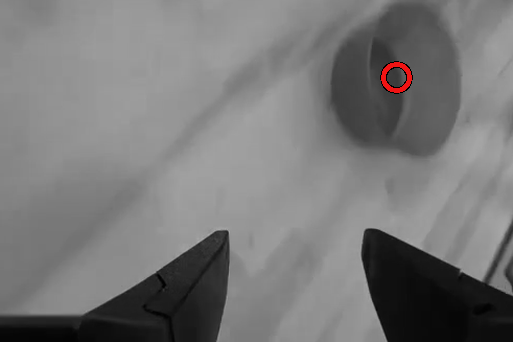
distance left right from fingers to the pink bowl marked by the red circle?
Right 0.107 m
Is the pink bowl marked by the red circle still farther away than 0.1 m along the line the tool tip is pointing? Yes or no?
Yes
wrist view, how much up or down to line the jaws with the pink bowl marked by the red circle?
Up 0.042 m
